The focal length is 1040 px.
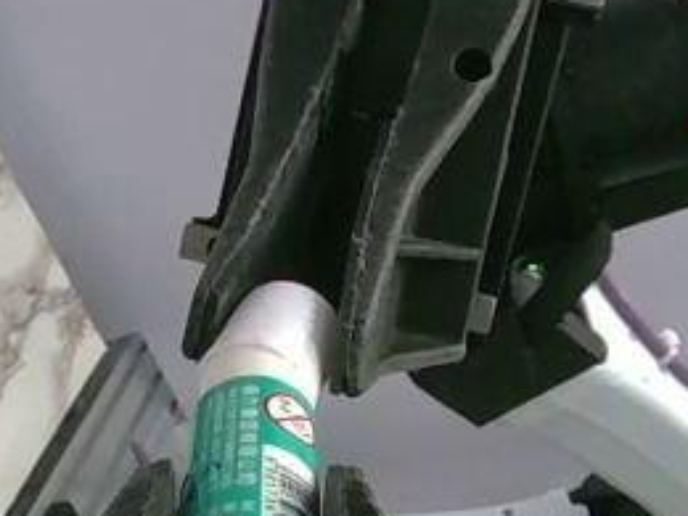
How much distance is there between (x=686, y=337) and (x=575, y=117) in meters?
0.54

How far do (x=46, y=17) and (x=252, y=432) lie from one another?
669mm

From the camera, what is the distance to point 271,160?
0.20 meters

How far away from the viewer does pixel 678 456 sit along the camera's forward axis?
448 millimetres

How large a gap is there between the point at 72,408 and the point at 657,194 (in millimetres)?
520

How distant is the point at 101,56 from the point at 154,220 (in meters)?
0.13

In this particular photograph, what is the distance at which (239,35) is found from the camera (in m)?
0.74

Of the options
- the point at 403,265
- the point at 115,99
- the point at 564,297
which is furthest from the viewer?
the point at 115,99

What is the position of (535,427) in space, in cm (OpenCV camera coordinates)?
(7.7, 6.8, 41.7)

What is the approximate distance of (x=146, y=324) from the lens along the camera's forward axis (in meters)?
0.85

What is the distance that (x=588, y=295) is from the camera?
1.335 feet

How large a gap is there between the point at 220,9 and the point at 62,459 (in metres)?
0.33

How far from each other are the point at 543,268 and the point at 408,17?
0.470 feet

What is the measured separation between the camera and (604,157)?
321 mm

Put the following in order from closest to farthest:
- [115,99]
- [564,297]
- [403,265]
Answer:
1. [403,265]
2. [564,297]
3. [115,99]

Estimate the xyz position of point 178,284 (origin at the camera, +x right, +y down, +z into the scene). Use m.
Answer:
(-0.133, 0.022, 0.831)

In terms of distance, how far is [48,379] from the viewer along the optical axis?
722mm

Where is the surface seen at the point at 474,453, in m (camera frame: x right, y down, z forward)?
(0.111, 0.168, 0.881)

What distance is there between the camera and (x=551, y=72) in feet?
0.83

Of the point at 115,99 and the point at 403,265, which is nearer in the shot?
the point at 403,265

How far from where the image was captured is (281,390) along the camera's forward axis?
15.3 cm

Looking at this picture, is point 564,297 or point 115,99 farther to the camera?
point 115,99
